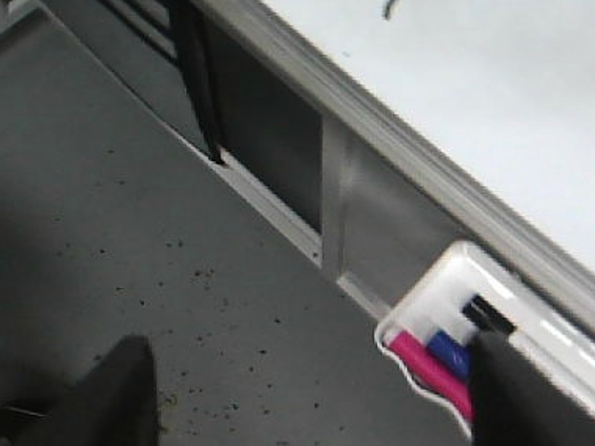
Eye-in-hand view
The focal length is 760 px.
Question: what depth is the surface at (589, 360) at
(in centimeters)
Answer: 42.7

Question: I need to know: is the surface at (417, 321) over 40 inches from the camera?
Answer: no

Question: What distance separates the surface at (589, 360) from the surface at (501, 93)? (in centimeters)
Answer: 20.2

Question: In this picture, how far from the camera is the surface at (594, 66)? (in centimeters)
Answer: 27.1

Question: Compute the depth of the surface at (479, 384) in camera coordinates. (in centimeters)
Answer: 11.4

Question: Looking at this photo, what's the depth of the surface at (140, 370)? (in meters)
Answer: 0.101

